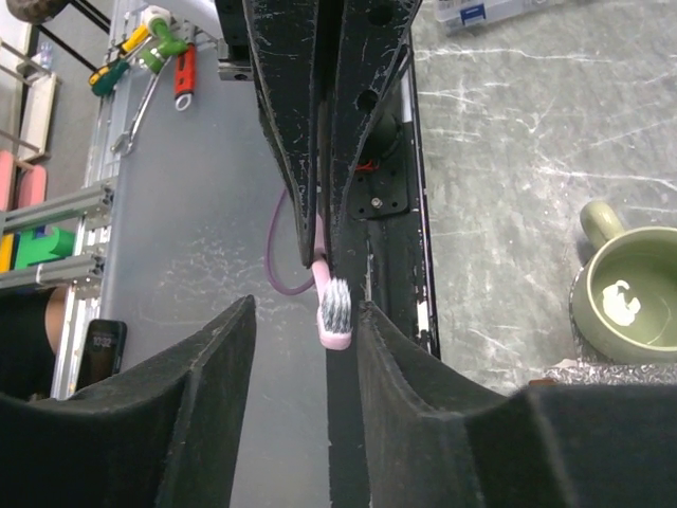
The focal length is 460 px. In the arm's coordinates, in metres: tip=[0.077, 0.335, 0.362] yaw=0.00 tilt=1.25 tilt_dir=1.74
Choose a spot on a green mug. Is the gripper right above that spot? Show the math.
Green mug: at (657, 290)
Where the gripper would land: (475, 379)
Error right in the image ≈ 0.162 m
Error up in the image ≈ 0.069 m
Image right, in the arm's axes = (cos(yaw), sin(yaw)) = (cos(0.00), sin(0.00)) = (1.000, 0.000)
Image up, in the arm's axes = (-sin(yaw), cos(yaw)) = (0.000, 1.000)
Move = error right · image right + error up · image up = 0.162 · (1.000, 0.000) + 0.069 · (0.000, 1.000) = (0.162, 0.069) m
New position = tip + move = (0.077, 0.335) + (0.162, 0.069) = (0.239, 0.404) m
Length of the move = √(0.162² + 0.069²) = 0.176 m
Lined up (within 0.02 m)? 0.176 ≥ 0.02, so no
